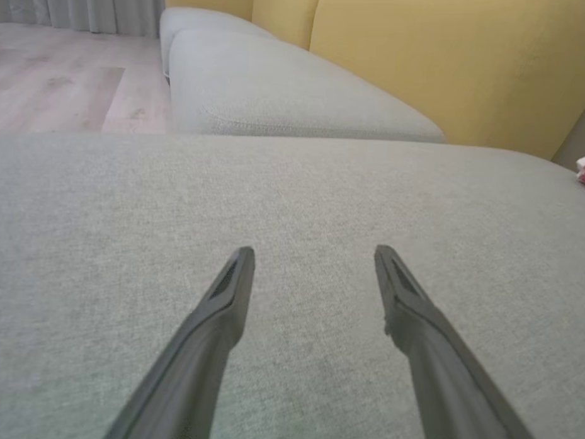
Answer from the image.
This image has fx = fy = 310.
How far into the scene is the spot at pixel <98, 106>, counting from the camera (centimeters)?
137.4
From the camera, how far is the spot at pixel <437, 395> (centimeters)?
5.9
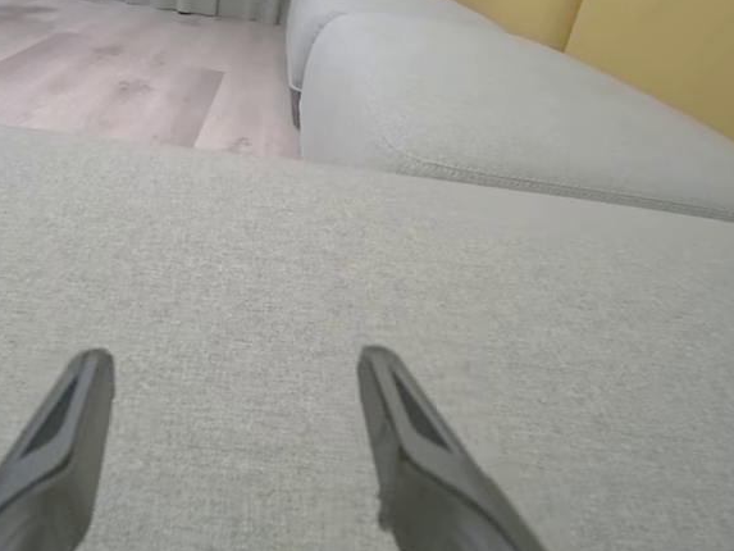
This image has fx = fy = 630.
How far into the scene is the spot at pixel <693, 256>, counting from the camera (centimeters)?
41.6
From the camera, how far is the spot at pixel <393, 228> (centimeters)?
36.2
